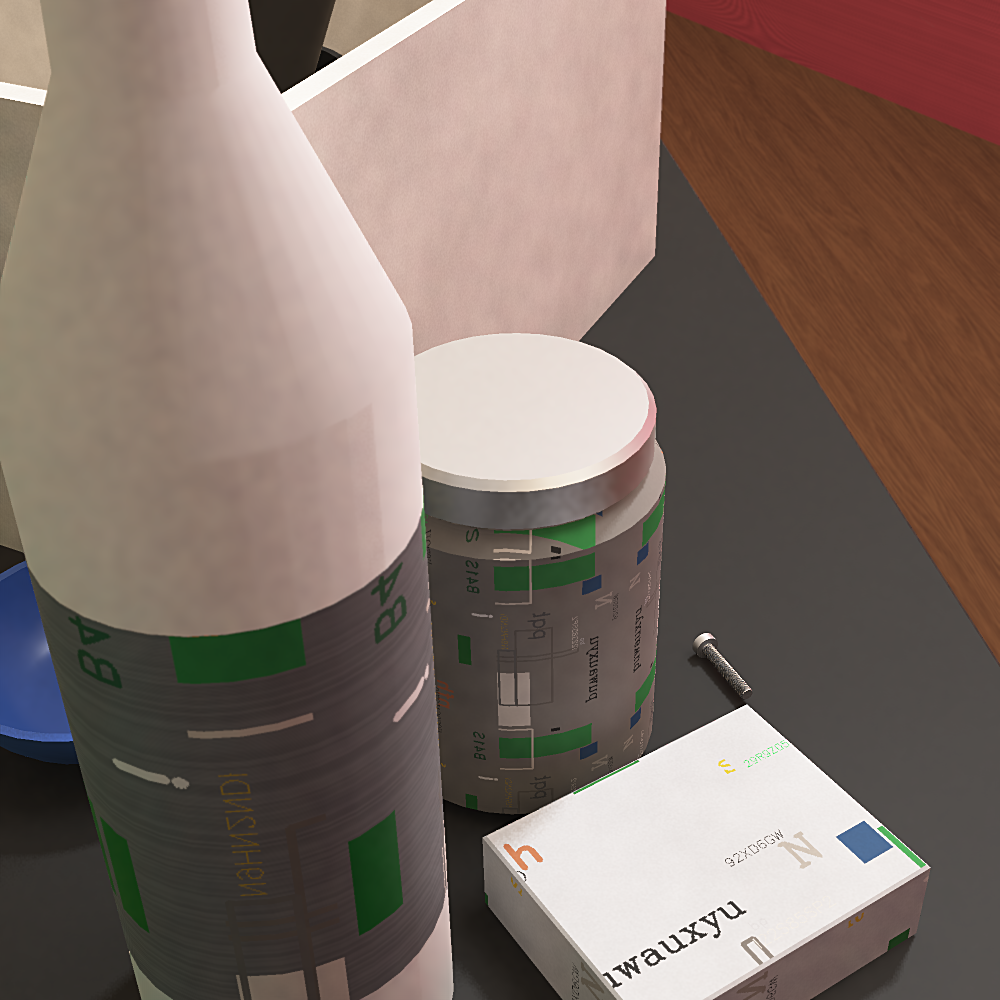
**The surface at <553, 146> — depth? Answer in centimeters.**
56.1 centimetres

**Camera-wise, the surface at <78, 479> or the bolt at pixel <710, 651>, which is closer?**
the surface at <78, 479>

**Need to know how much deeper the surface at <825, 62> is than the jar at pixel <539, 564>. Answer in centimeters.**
303.1 centimetres

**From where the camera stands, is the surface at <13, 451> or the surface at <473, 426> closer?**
the surface at <13, 451>

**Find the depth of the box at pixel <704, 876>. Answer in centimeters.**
37.0 centimetres

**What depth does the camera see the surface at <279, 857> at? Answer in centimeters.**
29.4 centimetres

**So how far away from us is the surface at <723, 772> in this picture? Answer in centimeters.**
39.8 centimetres

